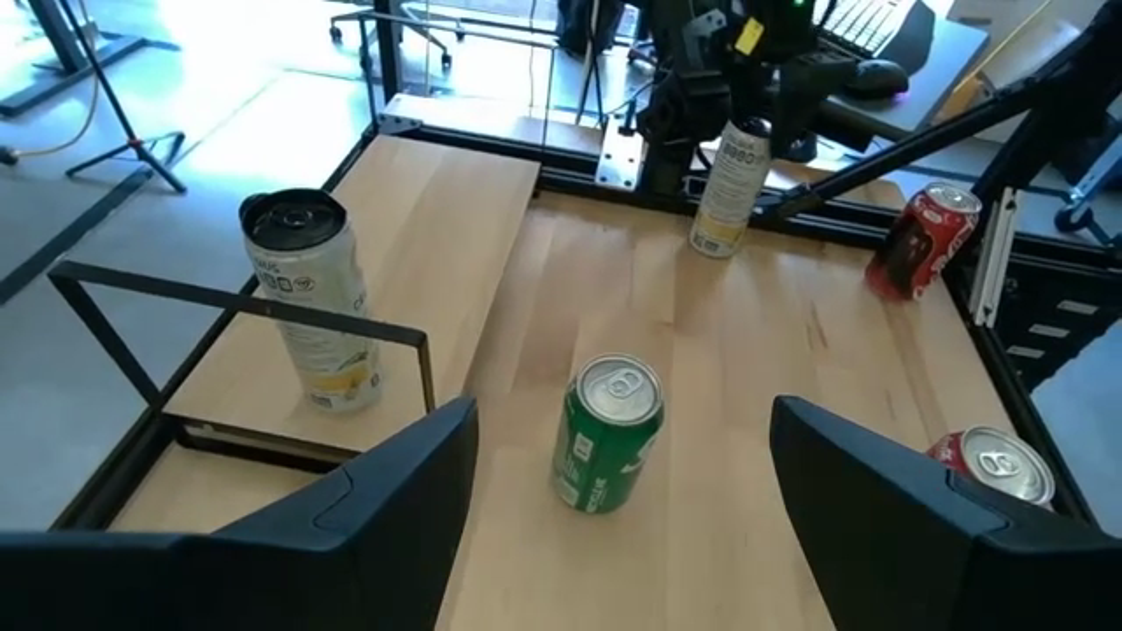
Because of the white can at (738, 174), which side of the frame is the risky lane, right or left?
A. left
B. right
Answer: B. right
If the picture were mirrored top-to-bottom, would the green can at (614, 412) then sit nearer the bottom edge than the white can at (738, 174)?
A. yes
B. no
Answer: B. no
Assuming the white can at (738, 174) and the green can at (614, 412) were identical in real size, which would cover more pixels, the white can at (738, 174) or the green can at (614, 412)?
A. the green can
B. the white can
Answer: A. the green can
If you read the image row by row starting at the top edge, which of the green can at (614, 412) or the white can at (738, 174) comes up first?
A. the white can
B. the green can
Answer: A. the white can
